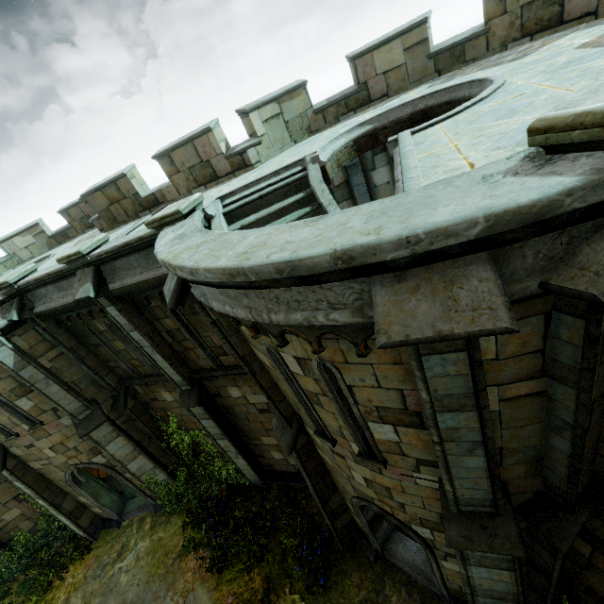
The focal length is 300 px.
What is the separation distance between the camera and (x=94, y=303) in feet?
27.9

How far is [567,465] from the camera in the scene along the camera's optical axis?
3.69 meters

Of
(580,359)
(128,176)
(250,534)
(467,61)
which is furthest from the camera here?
(250,534)

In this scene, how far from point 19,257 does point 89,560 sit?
14673 mm

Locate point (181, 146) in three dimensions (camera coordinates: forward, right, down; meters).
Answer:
(8.92, -3.55, -4.59)

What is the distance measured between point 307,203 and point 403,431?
15.2ft

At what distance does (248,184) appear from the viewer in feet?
21.8

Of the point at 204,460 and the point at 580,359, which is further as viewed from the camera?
the point at 204,460

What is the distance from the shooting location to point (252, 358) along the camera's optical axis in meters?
5.83

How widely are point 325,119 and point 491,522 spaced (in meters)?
10.6

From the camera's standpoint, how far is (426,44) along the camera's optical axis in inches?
327

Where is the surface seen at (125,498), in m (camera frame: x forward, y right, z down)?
(13.84, -8.11, 9.02)

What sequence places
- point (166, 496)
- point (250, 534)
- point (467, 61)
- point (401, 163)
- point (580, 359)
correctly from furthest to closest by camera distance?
point (166, 496)
point (250, 534)
point (467, 61)
point (401, 163)
point (580, 359)

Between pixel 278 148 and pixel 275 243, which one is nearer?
pixel 275 243

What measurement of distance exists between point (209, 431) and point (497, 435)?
9.44m

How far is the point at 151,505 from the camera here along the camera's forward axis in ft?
43.5

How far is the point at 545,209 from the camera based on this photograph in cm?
175

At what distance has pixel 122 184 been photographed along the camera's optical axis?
33.4ft

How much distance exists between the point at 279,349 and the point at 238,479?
35.3ft

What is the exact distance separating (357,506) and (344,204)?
9.34 m

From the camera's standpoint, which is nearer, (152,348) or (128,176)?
(152,348)

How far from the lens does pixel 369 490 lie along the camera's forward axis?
20.5 ft

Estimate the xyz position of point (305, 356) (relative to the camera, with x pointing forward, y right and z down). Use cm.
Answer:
(403, 4, 72)
